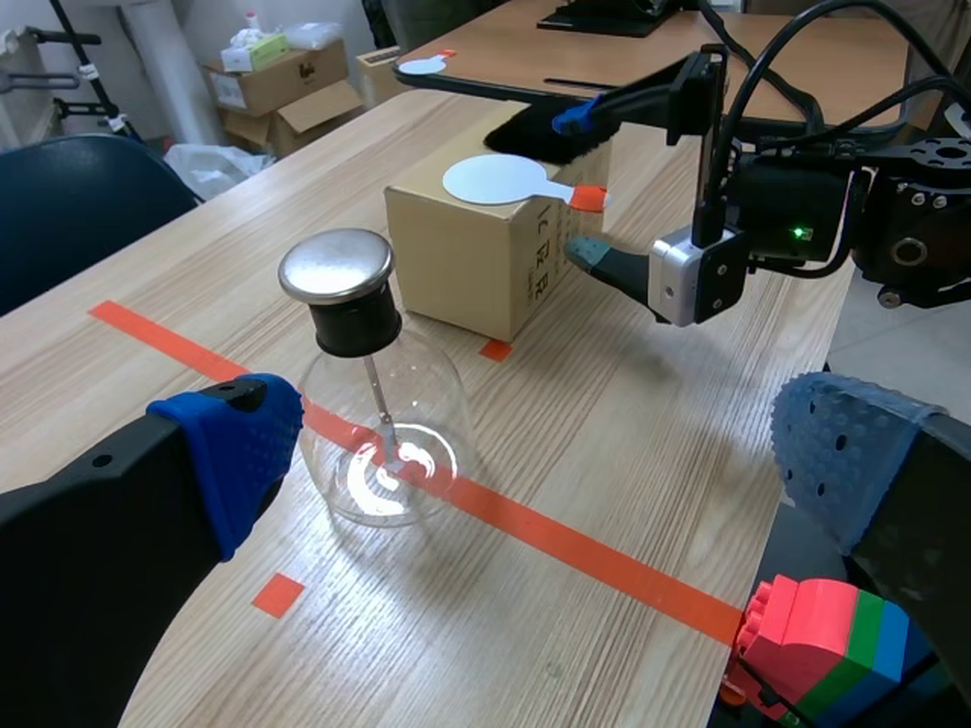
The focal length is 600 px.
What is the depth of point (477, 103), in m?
0.743
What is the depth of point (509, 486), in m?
0.344
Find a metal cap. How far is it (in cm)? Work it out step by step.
Position in the image: (331, 269)
Edge pixels: (279, 281), (392, 252)
Apparent size = sqrt((392 - 279)^2 + (281 - 252)^2) = 117 px
True size: about 4.8 cm
Distance from the camera = focal length * true size / apparent size = 600 * 4.8 / 117 = 24.6 cm
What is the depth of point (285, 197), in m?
0.597
